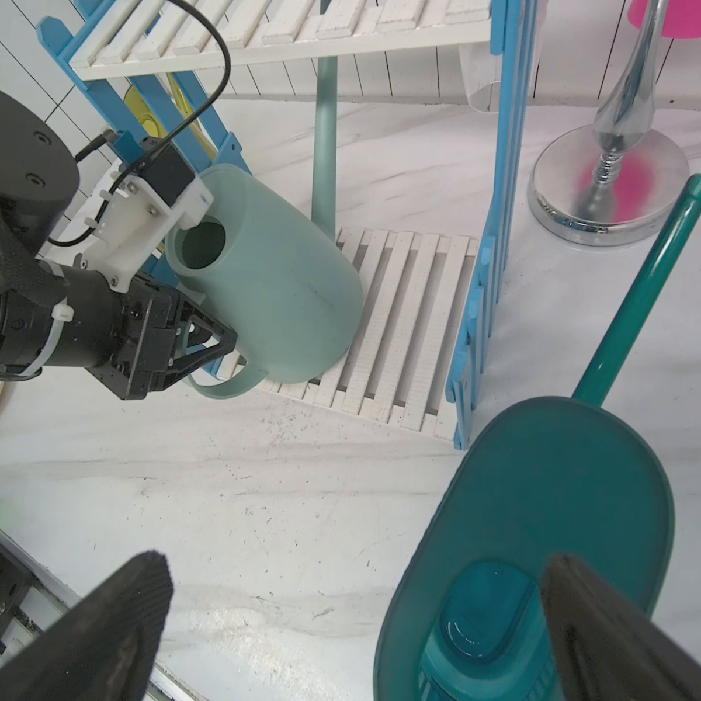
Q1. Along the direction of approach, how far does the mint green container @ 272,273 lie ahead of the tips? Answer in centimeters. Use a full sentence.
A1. Measured along the approach axis, the fingertips are short of the mint green container @ 272,273 by 23 cm.

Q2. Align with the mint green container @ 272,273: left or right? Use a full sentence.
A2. With the gripper as reference, the mint green container @ 272,273 sits to the left.

